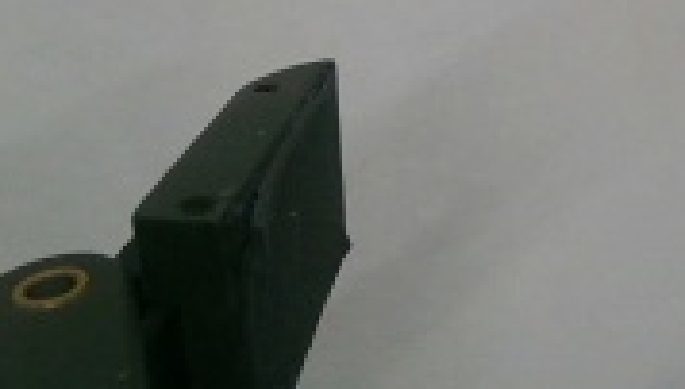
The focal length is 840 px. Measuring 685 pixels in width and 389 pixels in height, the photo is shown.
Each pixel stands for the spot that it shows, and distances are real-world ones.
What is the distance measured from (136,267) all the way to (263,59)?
0.304 feet

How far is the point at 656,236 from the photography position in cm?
16.7

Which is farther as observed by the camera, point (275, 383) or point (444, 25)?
point (444, 25)

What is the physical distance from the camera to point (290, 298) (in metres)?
0.087

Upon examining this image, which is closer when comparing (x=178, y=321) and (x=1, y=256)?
(x=178, y=321)

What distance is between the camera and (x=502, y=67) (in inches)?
6.92

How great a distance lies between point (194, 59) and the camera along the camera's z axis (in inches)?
6.51

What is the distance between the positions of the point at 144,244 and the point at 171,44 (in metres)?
0.097

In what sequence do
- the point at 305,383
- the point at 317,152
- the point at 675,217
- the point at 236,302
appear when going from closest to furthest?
the point at 236,302, the point at 317,152, the point at 305,383, the point at 675,217

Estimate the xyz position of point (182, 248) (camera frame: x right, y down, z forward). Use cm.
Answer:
(-1.3, 0.4, 7.5)

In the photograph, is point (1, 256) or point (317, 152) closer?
point (317, 152)

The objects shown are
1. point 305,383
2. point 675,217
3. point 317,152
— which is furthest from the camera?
point 675,217

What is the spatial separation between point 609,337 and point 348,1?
0.086 m

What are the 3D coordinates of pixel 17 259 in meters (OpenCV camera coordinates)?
(-0.051, 0.010, 0.148)

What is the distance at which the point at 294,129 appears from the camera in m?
0.090

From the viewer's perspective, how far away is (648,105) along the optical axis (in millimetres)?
178

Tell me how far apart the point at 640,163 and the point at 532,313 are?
0.141ft

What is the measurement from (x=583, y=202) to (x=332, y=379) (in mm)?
61

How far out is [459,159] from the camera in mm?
166

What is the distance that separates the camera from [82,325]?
71 millimetres

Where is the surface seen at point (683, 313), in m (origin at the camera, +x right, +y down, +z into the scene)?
(0.068, 0.024, 0.161)

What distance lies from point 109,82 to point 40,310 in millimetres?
93

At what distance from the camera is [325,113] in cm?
10.1
